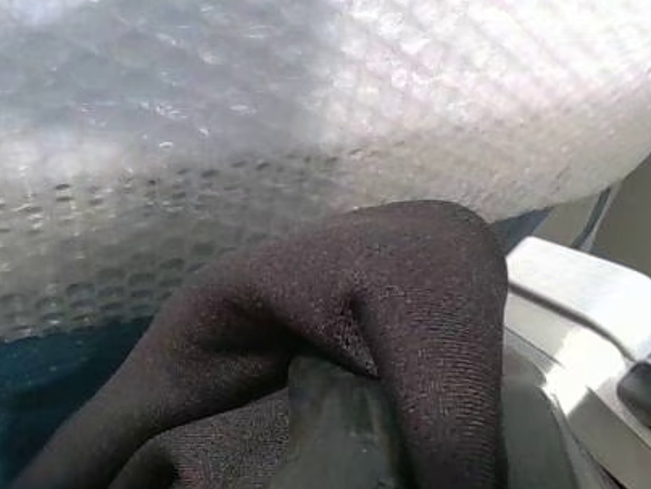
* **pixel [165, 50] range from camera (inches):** 5
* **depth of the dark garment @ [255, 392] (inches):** 4
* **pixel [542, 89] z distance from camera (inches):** 7
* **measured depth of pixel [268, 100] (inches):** 6
